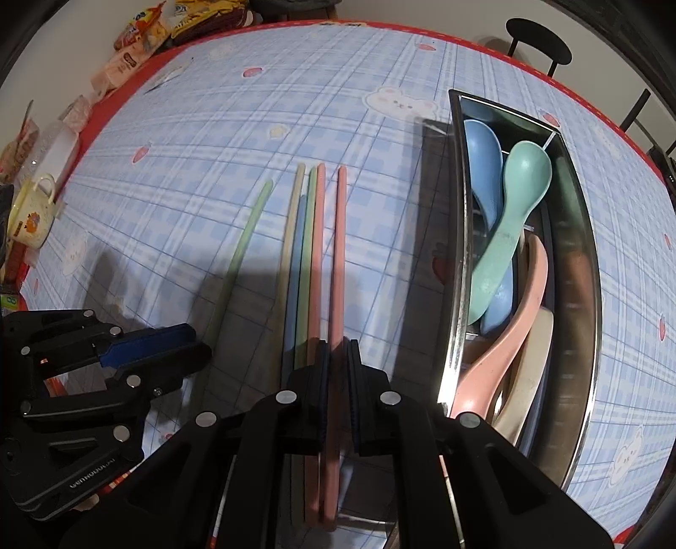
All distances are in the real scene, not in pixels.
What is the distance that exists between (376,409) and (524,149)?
0.631 feet

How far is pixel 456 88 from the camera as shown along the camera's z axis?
0.621ft

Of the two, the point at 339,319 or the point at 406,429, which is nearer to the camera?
the point at 406,429

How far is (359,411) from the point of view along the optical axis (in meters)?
0.077

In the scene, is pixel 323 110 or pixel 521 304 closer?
pixel 521 304

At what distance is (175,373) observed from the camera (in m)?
0.102

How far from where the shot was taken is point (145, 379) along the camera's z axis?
8.8 cm

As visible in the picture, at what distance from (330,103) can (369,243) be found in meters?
0.142

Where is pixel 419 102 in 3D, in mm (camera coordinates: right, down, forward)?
(74, -158, 183)

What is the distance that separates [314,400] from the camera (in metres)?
0.081

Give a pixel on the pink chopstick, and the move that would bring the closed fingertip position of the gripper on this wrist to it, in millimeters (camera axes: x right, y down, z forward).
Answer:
[339,254], offset (1, -52, 17)

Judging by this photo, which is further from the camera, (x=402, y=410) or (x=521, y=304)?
(x=521, y=304)

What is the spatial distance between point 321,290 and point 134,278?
149 mm

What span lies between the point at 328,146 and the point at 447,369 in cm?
16.4

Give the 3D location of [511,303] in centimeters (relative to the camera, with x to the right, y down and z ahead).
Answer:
(9.1, 1.2, 11.4)

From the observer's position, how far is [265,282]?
5.77 inches

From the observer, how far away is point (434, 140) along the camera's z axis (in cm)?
16.8

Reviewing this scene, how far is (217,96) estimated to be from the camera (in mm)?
216
